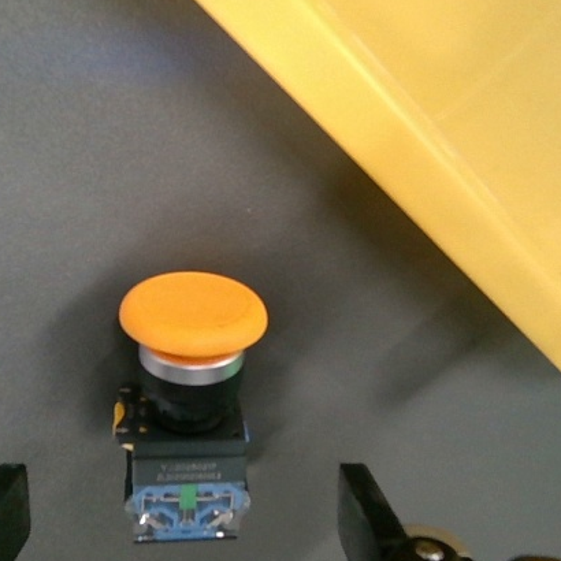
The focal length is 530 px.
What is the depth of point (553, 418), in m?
0.20
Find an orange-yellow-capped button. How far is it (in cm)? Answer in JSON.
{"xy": [201, 315], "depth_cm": 13.6}
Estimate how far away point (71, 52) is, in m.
0.13
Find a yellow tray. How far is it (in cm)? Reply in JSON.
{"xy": [479, 88], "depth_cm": 14.5}
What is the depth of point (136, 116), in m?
0.14
